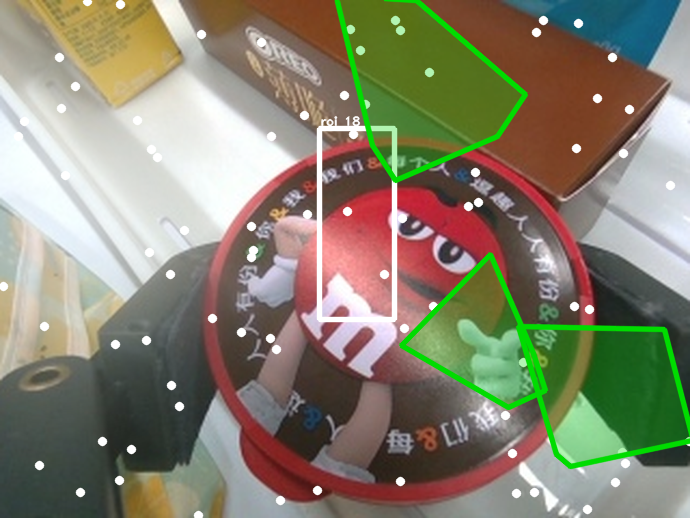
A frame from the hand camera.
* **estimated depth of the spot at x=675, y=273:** 14.8 cm
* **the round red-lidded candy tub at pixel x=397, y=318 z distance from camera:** 7.7 cm
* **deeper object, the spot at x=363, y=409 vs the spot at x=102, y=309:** The spot at x=102, y=309
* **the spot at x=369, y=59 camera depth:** 13.5 cm
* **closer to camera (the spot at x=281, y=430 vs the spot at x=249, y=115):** The spot at x=281, y=430
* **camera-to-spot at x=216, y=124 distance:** 20.8 cm
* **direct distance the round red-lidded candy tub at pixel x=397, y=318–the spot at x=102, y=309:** 12.1 cm
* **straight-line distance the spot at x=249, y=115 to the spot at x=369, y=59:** 8.8 cm
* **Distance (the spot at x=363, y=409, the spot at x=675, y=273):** 13.1 cm
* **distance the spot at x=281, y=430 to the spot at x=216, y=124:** 16.8 cm
